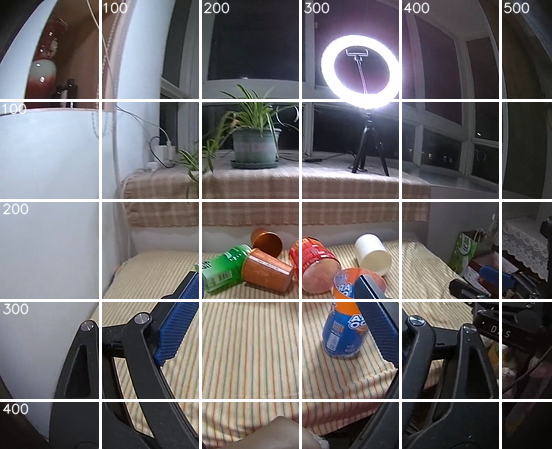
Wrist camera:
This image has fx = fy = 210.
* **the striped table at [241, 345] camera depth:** 27cm
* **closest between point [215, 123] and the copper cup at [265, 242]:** the copper cup at [265, 242]
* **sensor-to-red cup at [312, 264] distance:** 35cm
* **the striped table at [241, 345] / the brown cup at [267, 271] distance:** 14cm
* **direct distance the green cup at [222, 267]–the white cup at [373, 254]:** 30cm
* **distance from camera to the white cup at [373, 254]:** 41cm
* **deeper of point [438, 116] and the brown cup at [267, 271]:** point [438, 116]
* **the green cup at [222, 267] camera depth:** 38cm
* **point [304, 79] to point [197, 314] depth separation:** 74cm
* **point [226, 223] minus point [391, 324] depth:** 46cm
